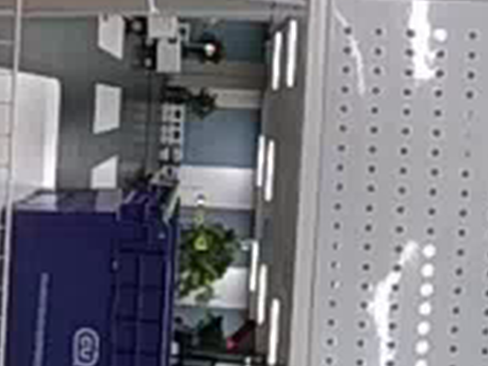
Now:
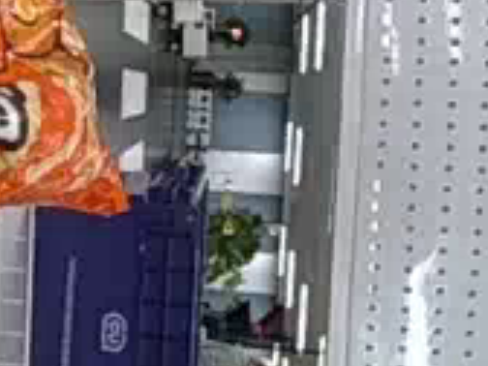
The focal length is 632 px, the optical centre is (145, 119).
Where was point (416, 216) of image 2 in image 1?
[372, 236]
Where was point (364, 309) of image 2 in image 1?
[324, 324]
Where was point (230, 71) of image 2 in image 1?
[204, 86]
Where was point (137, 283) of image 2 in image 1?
[109, 299]
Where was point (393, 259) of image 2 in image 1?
[351, 276]
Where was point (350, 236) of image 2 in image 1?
[310, 255]
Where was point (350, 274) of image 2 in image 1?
[310, 290]
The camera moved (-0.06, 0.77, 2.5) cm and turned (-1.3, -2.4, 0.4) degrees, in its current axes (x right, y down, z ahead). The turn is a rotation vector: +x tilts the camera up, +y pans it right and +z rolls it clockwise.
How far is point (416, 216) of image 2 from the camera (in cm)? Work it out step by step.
In image 1: (372, 236)
Lens distortion: small
With the camera's turn undone = (372, 236) rotated by (1.3, 2.4, -0.4) degrees = (402, 221)
Parallax in x = 402 - 416 = -14 px
Pixels from centre = 402 - 145 = 257 px
Depth = (focal length * move right - pixels from centre * move ahead) / parallax = (632 * (-0.06) - 257 * 2.5) / (-14) = (-37.92 - 642.5) / (-14) = -680.42 / (-14) = 48.6 cm
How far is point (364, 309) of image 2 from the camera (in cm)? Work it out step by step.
In image 1: (324, 324)
Lens distortion: small
With the camera's turn undone = (324, 324) rotated by (1.3, 2.4, -0.4) degrees = (353, 309)
Parallax in x = 353 - 364 = -11 px
Pixels from centre = 353 - 145 = 208 px
Depth = (focal length * move right - pixels from centre * move ahead) / parallax = (632 * (-0.06) - 208 * 2.5) / (-11) = (-37.92 - 520) / (-11) = -557.92 / (-11) = 50.7 cm
